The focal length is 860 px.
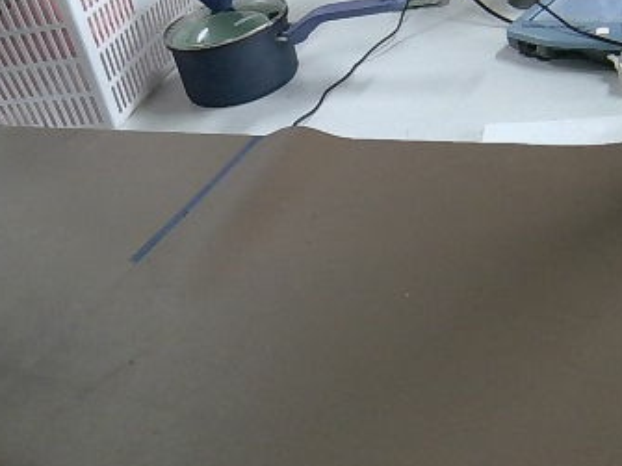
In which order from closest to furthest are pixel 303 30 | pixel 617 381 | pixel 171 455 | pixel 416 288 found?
pixel 617 381, pixel 171 455, pixel 416 288, pixel 303 30

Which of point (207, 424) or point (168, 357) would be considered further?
point (168, 357)

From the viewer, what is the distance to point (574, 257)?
539mm

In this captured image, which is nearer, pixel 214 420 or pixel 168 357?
pixel 214 420

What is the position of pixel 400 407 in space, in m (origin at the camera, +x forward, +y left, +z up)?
(0.467, -0.048, -0.095)

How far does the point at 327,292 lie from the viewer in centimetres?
56.9

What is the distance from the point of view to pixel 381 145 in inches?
28.29

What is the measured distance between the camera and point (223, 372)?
20.75 inches

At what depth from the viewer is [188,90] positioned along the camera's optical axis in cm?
113.9

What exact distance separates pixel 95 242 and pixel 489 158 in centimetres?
32.3

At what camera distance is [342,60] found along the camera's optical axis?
3.771ft

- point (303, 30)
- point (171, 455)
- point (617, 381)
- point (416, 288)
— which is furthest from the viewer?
point (303, 30)

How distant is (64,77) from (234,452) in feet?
2.438

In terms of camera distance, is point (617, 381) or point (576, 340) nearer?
point (617, 381)

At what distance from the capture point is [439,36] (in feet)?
3.722

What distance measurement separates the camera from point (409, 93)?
101.3 cm

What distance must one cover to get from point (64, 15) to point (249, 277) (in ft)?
1.877

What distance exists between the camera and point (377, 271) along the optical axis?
0.575 meters

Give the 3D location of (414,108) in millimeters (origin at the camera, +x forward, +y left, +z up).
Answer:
(979, -117, 141)

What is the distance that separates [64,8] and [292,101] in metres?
0.297

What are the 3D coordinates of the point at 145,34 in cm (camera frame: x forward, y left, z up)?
(118.3, 22.9, 27.5)

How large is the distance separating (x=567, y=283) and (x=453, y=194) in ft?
0.439

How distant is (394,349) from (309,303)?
79mm
